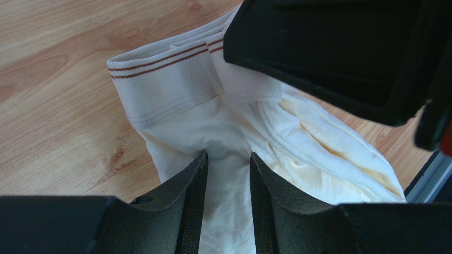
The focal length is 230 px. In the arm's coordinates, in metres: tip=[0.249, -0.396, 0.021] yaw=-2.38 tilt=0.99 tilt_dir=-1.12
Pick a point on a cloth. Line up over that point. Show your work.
Cloth: pixel (203, 104)
Spot straight below the gripper: (223, 157)
Gap right in the picture ≈ -0.017 m
Gap up in the picture ≈ 0.034 m
Picture right, in the arm's axes = (cos(yaw), sin(yaw)) = (cos(-2.38), sin(-2.38)) = (-0.724, -0.690)
Picture up, in the arm's axes = (-sin(yaw), cos(yaw)) = (0.690, -0.724)
Move = gap right × picture right + gap up × picture up = -0.017 × (-0.724, -0.690) + 0.034 × (0.690, -0.724) = (0.036, -0.013) m
New position = tip + move = (0.249, -0.396) + (0.036, -0.013) = (0.285, -0.409) m
Length of the move = √(0.036² + (-0.013)²) = 0.038 m
Already lined up (within 0.02 m)? 0.038 ≥ 0.02, so no
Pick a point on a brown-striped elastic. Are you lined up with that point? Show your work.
Brown-striped elastic: pixel (204, 50)
Spot straight below the gripper: (223, 157)
Gap right in the picture ≈ -0.017 m
Gap up in the picture ≈ 0.069 m
Picture right, in the arm's axes = (cos(yaw), sin(yaw)) = (cos(-2.38), sin(-2.38)) = (-0.724, -0.690)
Picture up, in the arm's axes = (-sin(yaw), cos(yaw)) = (0.690, -0.724)
Move = gap right × picture right + gap up × picture up = -0.017 × (-0.724, -0.690) + 0.069 × (0.690, -0.724) = (0.060, -0.038) m
New position = tip + move = (0.249, -0.396) + (0.060, -0.038) = (0.309, -0.434) m
Length of the move = √(0.060² + (-0.038)²) = 0.071 m
Lined up (within 0.02 m)? 0.071 ≥ 0.02, so no
